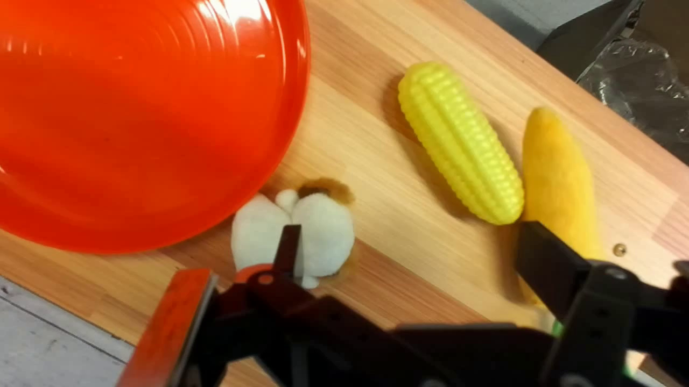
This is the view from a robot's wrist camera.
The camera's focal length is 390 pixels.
- Numbering the items starting from the image's right edge, which gets number 1, the yellow corn cob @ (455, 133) or the white plush toy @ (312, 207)?
= the yellow corn cob
- With the camera turned upside down around its lens axis, which side of the yellow corn cob would the white plush toy be on, left or right?
= right
- If this photo were cropped to just its right half, would most of the orange plate @ (154, 85) survive the crop?
= no
- Suppose the gripper picks items starting from the bottom of the frame and working up. Which of the yellow corn cob or the white plush toy does it pick second?
= the yellow corn cob
- Suppose the orange plate @ (154, 85) gets nudged to the right in the picture; would it end up more centred?
= yes
